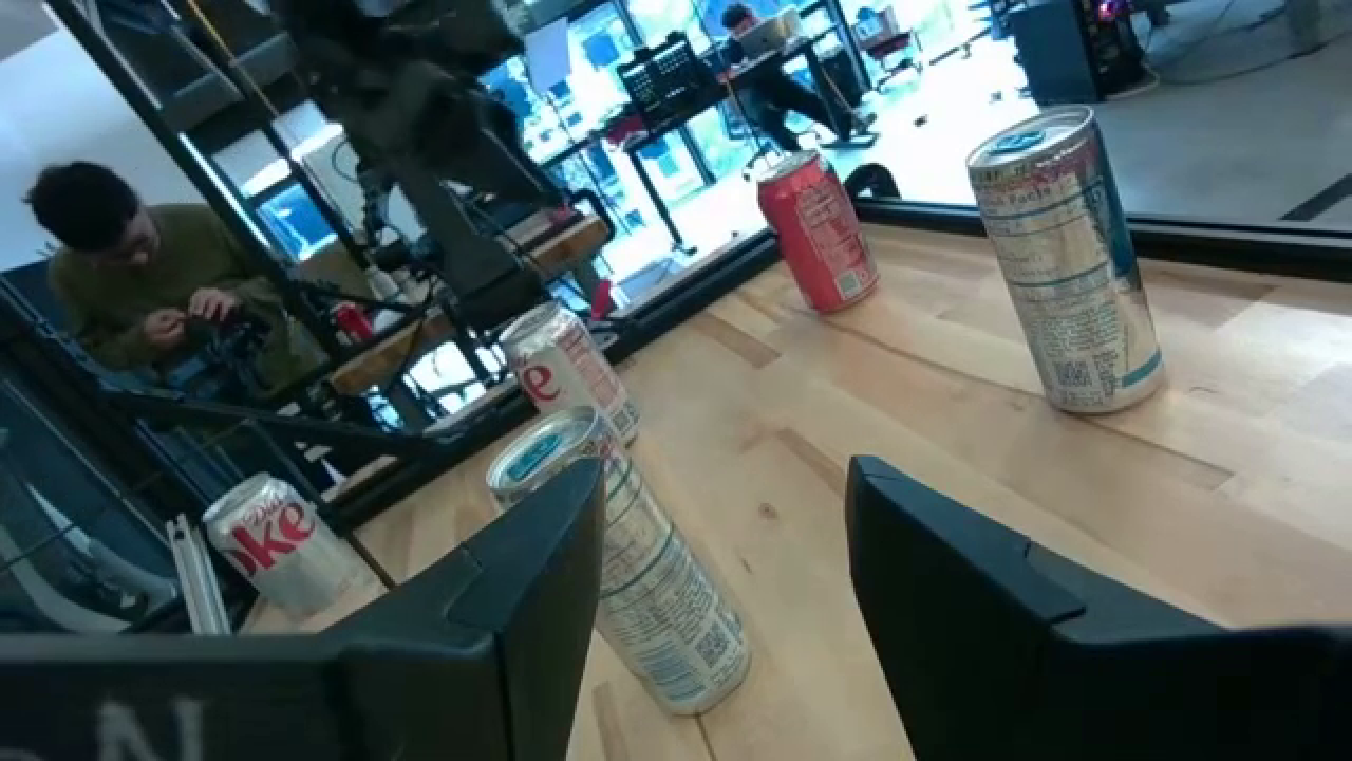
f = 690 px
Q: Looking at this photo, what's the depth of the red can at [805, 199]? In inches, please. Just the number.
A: 21.0
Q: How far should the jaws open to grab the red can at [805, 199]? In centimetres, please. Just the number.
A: 6.3
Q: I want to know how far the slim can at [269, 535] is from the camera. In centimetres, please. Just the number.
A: 49.5
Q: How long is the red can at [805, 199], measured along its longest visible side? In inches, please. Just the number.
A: 4.9
